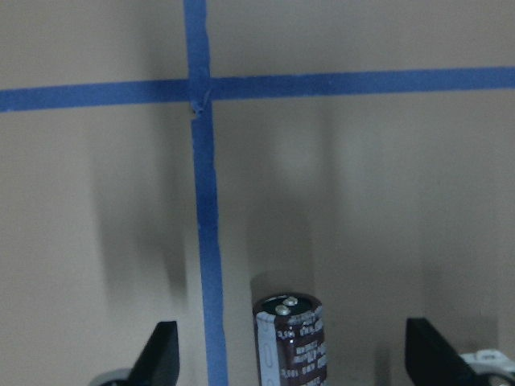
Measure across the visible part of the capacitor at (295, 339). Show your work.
True size ≈ 2.9 cm
Edges: (255, 342), (324, 337)
Size in the image = sqrt((324 - 255)^2 + (342 - 337)^2) = 69 px
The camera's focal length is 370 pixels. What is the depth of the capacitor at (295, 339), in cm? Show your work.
Distance = focal length * true size / size in the image = 370 * 2.9 / 69 = 15.6 cm
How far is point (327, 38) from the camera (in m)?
0.164
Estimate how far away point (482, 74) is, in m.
0.166
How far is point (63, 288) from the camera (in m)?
0.175
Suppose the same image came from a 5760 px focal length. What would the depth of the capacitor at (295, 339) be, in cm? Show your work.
Distance = focal length * true size / size in the image = 5760 * 2.9 / 69 = 242.1 cm
